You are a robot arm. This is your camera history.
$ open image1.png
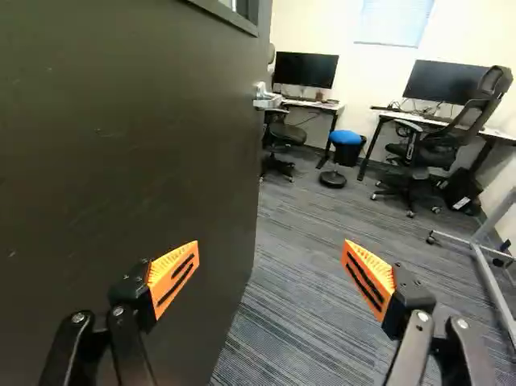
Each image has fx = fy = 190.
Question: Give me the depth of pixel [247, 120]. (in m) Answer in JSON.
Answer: {"estimate_m": 0.50}

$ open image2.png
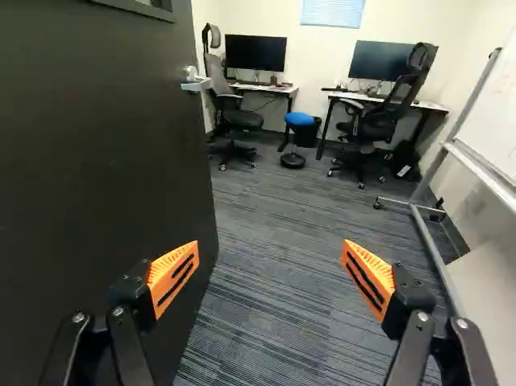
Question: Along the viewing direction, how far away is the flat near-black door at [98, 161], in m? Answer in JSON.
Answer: {"estimate_m": 0.31}

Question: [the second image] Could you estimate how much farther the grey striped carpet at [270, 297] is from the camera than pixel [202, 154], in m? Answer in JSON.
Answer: {"estimate_m": 0.32}

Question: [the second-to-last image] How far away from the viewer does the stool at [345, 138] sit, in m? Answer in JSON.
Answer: {"estimate_m": 1.88}

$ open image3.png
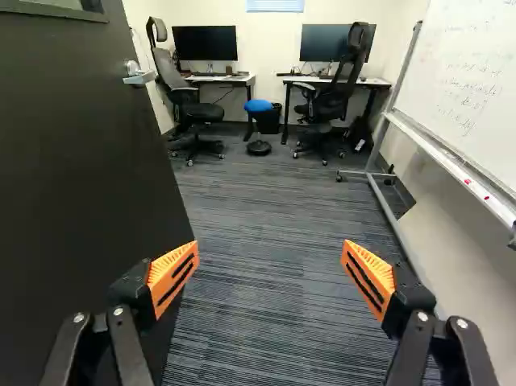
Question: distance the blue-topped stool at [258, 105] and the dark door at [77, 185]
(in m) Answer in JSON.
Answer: {"estimate_m": 1.94}

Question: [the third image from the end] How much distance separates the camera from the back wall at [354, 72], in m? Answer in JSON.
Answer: {"estimate_m": 2.40}

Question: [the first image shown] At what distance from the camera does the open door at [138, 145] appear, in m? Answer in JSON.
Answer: {"estimate_m": 0.21}

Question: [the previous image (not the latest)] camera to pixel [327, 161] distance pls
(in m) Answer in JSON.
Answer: {"estimate_m": 2.57}

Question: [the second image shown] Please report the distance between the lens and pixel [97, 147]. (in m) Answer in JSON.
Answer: {"estimate_m": 0.31}

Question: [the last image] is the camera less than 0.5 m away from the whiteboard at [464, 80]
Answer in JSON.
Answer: {"estimate": false}

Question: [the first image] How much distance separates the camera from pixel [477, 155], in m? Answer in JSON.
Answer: {"estimate_m": 2.14}

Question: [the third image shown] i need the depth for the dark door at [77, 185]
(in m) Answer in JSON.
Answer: {"estimate_m": 0.40}

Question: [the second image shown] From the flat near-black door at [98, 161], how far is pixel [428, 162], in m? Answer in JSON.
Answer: {"estimate_m": 2.76}

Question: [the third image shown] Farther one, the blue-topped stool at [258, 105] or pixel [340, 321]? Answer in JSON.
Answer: {"estimate": "blue-topped stool at [258, 105]"}

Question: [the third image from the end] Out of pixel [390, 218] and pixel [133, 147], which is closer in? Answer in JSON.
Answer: {"estimate": "pixel [133, 147]"}

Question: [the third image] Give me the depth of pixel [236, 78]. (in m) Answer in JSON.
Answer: {"estimate_m": 2.44}

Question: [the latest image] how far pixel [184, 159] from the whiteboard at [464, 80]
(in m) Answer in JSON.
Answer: {"estimate_m": 2.39}

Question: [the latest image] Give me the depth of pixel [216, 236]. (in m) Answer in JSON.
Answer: {"estimate_m": 1.38}

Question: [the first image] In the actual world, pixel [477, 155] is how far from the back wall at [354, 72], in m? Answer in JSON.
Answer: {"estimate_m": 1.72}

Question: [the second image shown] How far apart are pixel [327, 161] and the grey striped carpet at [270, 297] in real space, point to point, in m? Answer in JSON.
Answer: {"estimate_m": 2.01}

